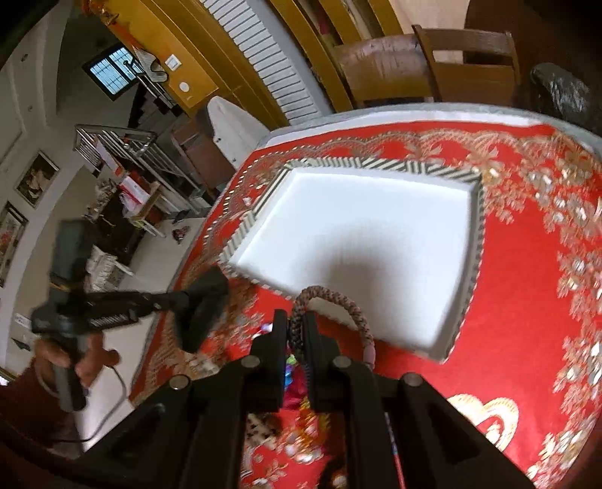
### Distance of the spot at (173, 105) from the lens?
about 2665 millimeters

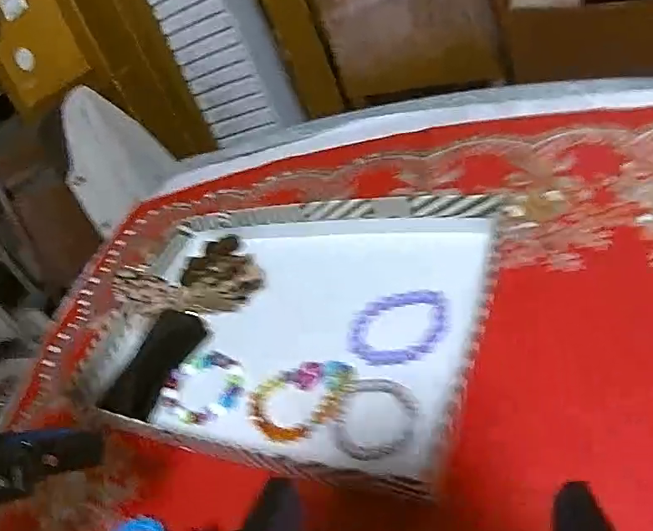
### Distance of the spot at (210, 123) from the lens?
about 1306 millimeters

